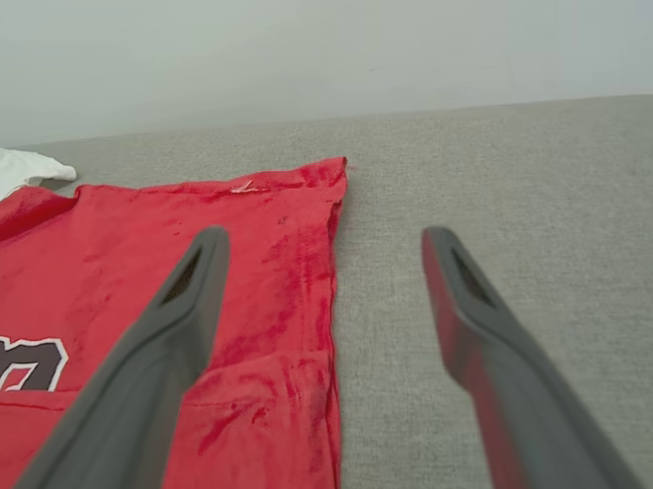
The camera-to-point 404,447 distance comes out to 20.5 cm.
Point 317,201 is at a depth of 31.5 cm.
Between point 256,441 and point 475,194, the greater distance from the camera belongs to point 475,194.
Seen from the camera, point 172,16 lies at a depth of 58.3 cm.
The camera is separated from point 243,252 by 29.8 cm.
